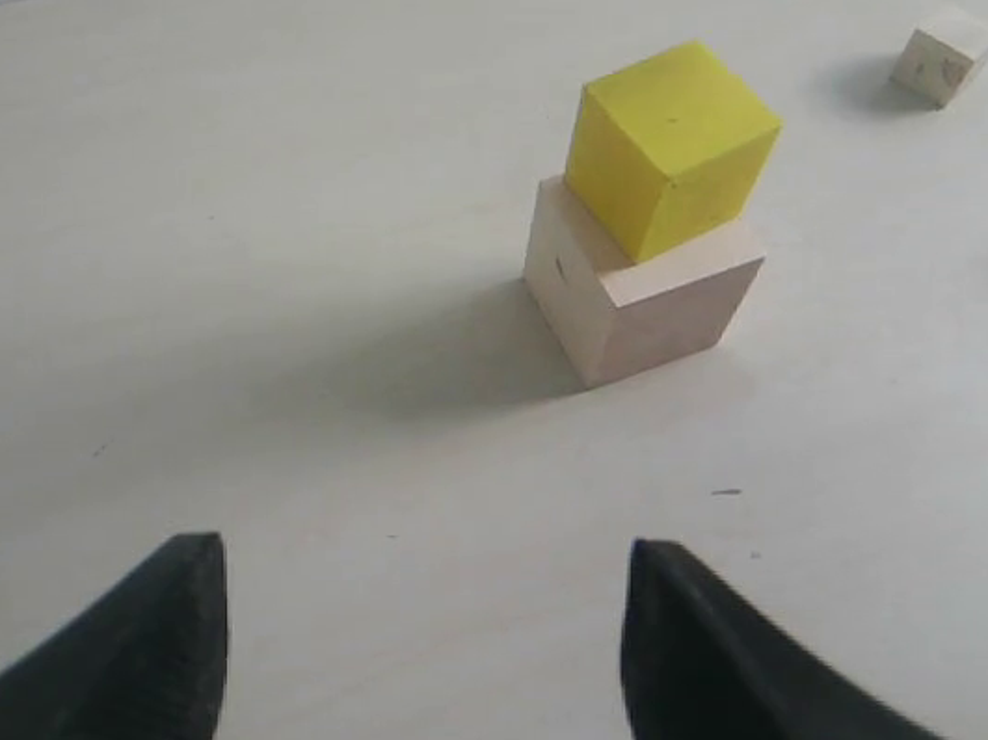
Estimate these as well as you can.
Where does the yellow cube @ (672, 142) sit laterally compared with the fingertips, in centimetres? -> right by 9.9 centimetres
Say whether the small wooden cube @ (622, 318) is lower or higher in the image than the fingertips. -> higher
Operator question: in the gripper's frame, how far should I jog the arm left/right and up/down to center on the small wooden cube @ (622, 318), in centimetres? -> right by 8.8 centimetres; down by 5.7 centimetres
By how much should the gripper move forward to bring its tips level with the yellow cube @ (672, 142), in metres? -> 0.282 metres
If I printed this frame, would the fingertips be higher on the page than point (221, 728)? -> yes
